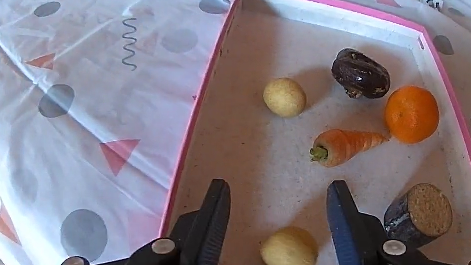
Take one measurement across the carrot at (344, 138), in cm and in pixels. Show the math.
Real size: about 1.9 cm
Endpoints: (339, 128), (353, 156)
Size in pixels = sqrt((353 - 339)^2 + (156 - 128)^2) = 31 px
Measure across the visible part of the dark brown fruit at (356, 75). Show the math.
Real size: about 4.5 cm
Endpoints: (333, 61), (386, 93)
Size in pixels = sqrt((386 - 333)^2 + (93 - 61)^2) = 62 px
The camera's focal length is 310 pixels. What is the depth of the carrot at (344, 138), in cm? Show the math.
Depth = focal length * real size / size in pixels = 310 * 1.9 / 31 = 19.0 cm
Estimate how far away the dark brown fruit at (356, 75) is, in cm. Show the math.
Depth = focal length * real size / size in pixels = 310 * 4.5 / 62 = 22.5 cm
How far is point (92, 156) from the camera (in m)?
0.160
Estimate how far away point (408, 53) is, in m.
0.285
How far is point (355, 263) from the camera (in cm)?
7.3
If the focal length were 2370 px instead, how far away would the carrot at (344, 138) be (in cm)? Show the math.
Depth = focal length * real size / size in pixels = 2370 * 1.9 / 31 = 145.3 cm
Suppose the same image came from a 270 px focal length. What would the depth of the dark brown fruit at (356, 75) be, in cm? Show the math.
Depth = focal length * real size / size in pixels = 270 * 4.5 / 62 = 19.6 cm
